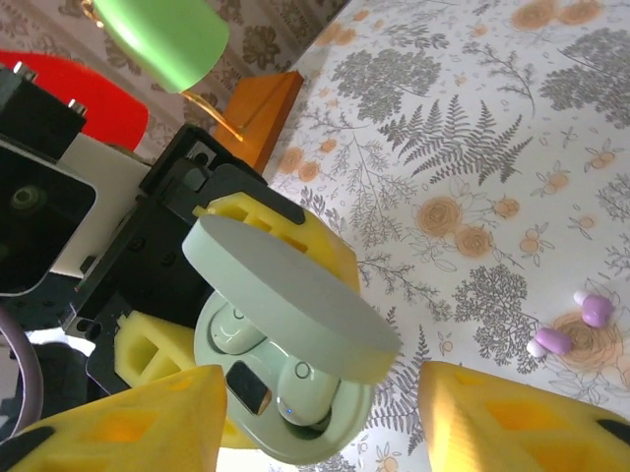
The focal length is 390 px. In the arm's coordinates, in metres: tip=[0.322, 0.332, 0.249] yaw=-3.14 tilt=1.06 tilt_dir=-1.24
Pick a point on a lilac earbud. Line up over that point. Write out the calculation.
Lilac earbud: at (598, 309)
Going straight down, the gripper lands at: (328, 383)
Gap right in the image ≈ 0.088 m
Gap up in the image ≈ 0.067 m
Image right, in the arm's axes = (cos(yaw), sin(yaw)) = (cos(-3.14), sin(-3.14)) = (-1.000, -0.002)
Image up, in the arm's axes = (-sin(yaw), cos(yaw)) = (0.002, -1.000)
Move = gap right × image right + gap up × image up = 0.088 × (-1.000, -0.002) + 0.067 × (0.002, -1.000) = (-0.088, -0.067) m
Target = tip + move = (0.322, 0.332) + (-0.088, -0.067) = (0.234, 0.265) m
Distance to move = √((-0.088)² + (-0.067)²) = 0.111 m
Lined up already (within 0.02 m)? 0.111 ≥ 0.02, so no
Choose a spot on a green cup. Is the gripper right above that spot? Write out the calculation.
Green cup: at (175, 38)
Going straight down, the gripper lands at: (328, 383)
Gap right in the image ≈ -0.141 m
Gap up in the image ≈ 0.278 m
Image right, in the arm's axes = (cos(yaw), sin(yaw)) = (cos(-3.14), sin(-3.14)) = (-1.000, -0.002)
Image up, in the arm's axes = (-sin(yaw), cos(yaw)) = (0.002, -1.000)
Move = gap right × image right + gap up × image up = -0.141 × (-1.000, -0.002) + 0.278 × (0.002, -1.000) = (0.142, -0.278) m
Target = tip + move = (0.322, 0.332) + (0.142, -0.278) = (0.464, 0.054) m
Distance to move = √(0.142² + (-0.278)²) = 0.312 m
Lined up (within 0.02 m)? 0.312 ≥ 0.02, so no
